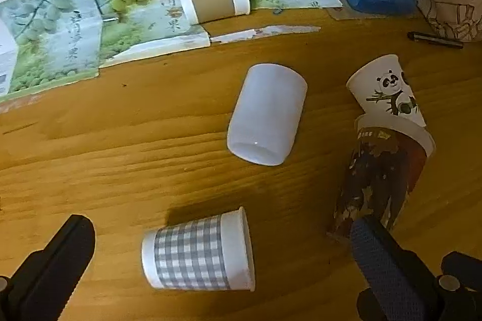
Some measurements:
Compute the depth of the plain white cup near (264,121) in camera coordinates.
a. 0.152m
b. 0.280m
b. 0.280m

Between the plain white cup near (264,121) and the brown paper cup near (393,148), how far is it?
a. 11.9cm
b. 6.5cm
a. 11.9cm

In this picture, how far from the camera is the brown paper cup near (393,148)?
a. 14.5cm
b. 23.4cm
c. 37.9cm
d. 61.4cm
b. 23.4cm

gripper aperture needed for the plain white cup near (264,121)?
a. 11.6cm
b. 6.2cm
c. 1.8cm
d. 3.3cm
b. 6.2cm

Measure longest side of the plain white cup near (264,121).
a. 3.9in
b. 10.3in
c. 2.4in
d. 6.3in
a. 3.9in

